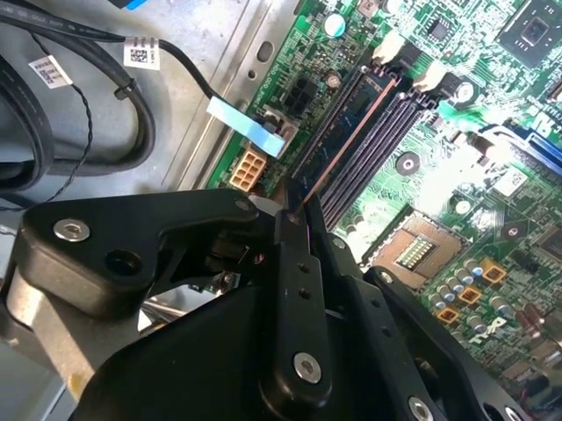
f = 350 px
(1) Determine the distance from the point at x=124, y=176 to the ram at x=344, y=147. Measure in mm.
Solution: About 119mm apart.
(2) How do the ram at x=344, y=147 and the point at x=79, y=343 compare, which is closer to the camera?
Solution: The point at x=79, y=343.
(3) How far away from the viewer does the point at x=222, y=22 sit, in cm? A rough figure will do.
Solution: 16cm from the camera.
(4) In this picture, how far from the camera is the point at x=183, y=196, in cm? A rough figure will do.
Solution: About 10cm from the camera.
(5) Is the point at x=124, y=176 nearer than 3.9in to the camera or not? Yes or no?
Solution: No
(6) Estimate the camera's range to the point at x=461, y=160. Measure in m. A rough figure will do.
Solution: The depth is 0.17m.
